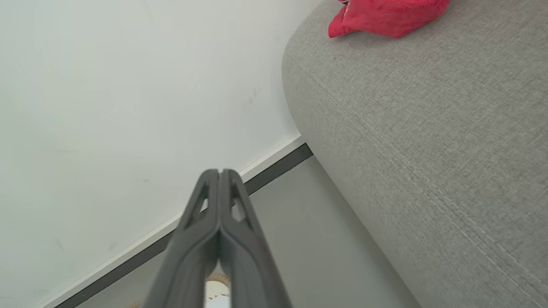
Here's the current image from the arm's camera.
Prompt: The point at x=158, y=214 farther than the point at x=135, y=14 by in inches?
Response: 9.5 in

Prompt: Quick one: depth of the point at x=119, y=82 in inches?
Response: 21.7 in

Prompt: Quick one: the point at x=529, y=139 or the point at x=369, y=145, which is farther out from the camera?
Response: the point at x=369, y=145

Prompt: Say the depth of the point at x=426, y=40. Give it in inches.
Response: 10.7 in

